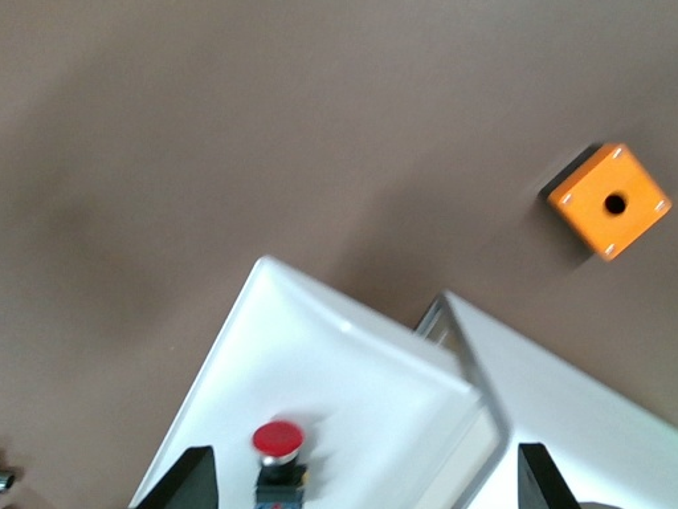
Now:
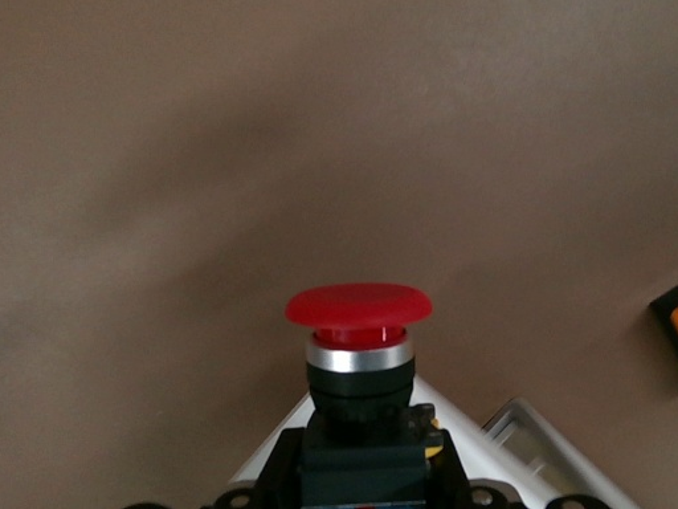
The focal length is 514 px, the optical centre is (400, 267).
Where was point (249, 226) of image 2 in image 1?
[200, 193]
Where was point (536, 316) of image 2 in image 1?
[444, 220]
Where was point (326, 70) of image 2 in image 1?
[227, 57]
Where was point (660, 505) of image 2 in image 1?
[585, 357]
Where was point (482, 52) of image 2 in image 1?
[348, 12]
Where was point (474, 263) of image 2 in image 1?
[383, 187]
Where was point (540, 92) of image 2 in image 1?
[404, 33]
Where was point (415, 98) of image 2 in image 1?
[303, 63]
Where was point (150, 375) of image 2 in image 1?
[157, 322]
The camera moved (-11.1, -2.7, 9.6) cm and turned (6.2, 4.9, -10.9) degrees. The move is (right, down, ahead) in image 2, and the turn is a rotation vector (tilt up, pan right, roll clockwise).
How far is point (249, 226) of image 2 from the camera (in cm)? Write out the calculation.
Same point in image 1: (200, 193)
Lens distortion: small
Corrected for the turn = (200, 193) rotated by (-6.2, -4.9, 10.9) degrees = (164, 206)
Parallax in x = 164 − 249 = -85 px
Pixels from centre = 164 − 400 = -236 px
Depth = (focal length × move right − pixels from centre × move ahead) / parallax = (514 × (-11.1) − (-236) × 9.6) / (-85) = (-5705.4 − (-2265.6)) / (-85) = -3439.8 / (-85) = 40.5 cm
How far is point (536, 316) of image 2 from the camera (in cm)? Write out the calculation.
Same point in image 1: (444, 220)
Lens distortion: small
Corrected for the turn = (444, 220) rotated by (-6.2, -4.9, 10.9) degrees = (403, 280)
Parallax in x = 403 − 536 = -133 px
Pixels from centre = 403 − 400 = 3 px
Depth = (focal length × move right − pixels from centre × move ahead) / parallax = (514 × (-11.1) − 3 × 9.6) / (-133) = (-5705.4 − 28.8) / (-133) = -5734.2 / (-133) = 43.1 cm
